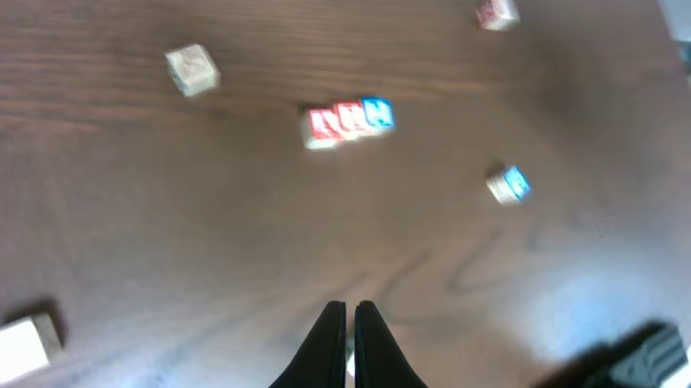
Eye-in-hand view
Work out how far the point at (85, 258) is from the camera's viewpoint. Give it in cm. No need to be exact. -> Approximately 27 centimeters
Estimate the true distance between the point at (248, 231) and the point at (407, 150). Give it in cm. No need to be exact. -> Approximately 20 centimeters
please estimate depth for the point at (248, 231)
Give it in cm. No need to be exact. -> Approximately 33 centimeters
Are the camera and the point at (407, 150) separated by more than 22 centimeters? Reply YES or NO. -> YES
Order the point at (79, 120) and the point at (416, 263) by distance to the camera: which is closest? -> The point at (79, 120)
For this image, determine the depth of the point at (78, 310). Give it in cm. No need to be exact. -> Approximately 27 centimeters
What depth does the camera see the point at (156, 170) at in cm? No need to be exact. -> Approximately 30 centimeters
